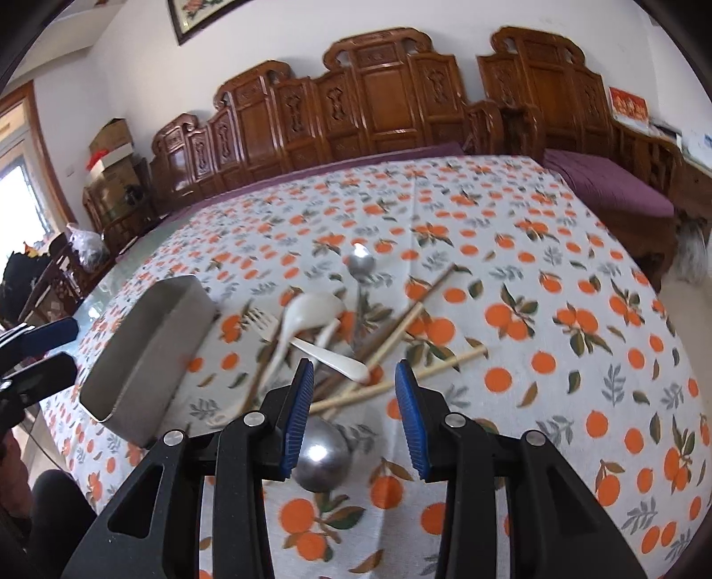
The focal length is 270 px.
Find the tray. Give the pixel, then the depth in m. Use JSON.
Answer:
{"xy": [147, 352], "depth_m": 0.204}

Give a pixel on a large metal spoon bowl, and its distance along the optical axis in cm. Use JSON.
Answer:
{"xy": [321, 454], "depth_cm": 16.4}

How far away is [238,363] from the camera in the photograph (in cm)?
24.4

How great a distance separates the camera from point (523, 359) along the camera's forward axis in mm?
176

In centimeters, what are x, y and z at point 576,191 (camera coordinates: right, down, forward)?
(62.1, -30.6, 53.3)

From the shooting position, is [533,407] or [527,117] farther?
[527,117]

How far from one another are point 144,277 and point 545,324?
73.5 centimetres

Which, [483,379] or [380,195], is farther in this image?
[380,195]

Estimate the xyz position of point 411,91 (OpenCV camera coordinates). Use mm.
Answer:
(257, -939, 953)

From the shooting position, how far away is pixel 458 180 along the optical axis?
445mm

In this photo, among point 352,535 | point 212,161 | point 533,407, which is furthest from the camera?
point 212,161

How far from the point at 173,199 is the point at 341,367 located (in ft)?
6.795

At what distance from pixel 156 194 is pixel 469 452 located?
2.359 m

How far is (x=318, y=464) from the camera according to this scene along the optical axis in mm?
158

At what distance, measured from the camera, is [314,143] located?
1189 millimetres

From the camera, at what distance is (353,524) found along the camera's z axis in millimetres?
124

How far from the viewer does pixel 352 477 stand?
0.148 m

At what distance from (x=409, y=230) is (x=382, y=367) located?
8.12 inches

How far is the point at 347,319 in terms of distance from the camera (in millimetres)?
255
